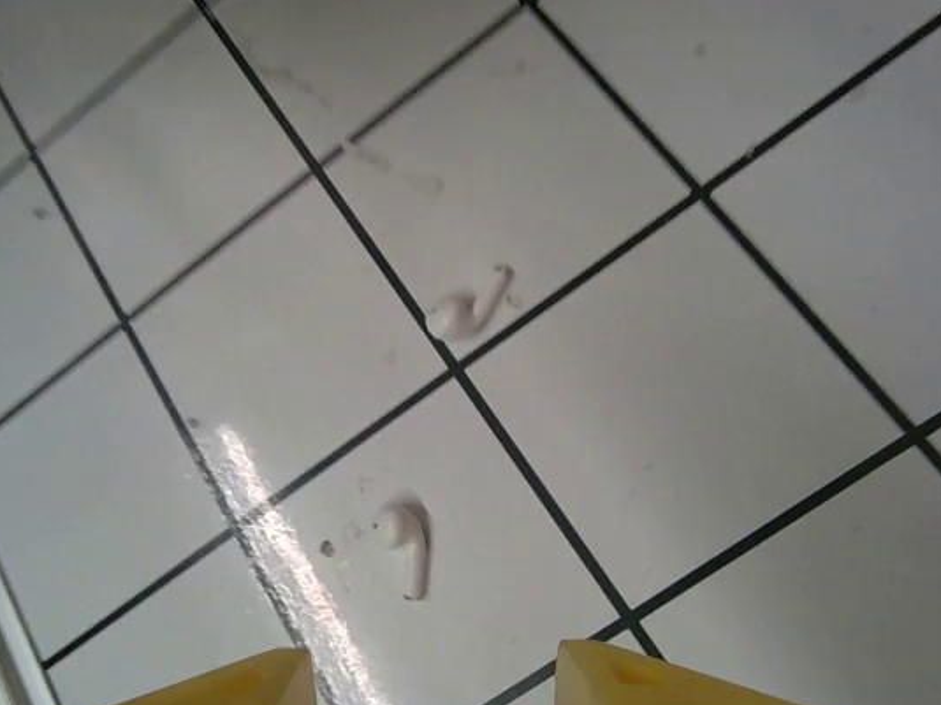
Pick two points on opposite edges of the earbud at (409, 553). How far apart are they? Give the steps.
True size ≈ 3.2 cm
Endpoints: (387, 504), (426, 589)
Apparent size = √((426 - 387)² + (589 - 504)²) = 94 px
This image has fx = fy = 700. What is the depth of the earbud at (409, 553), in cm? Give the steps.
Distance from the camera = focal length × true size / apparent size = 700 × 3.2 / 94 = 23.8 cm
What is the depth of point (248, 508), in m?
0.257
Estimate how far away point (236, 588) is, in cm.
25.4
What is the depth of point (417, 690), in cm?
23.1
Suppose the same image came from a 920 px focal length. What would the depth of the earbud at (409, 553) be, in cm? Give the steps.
Distance from the camera = focal length × true size / apparent size = 920 × 3.2 / 94 = 31.3 cm
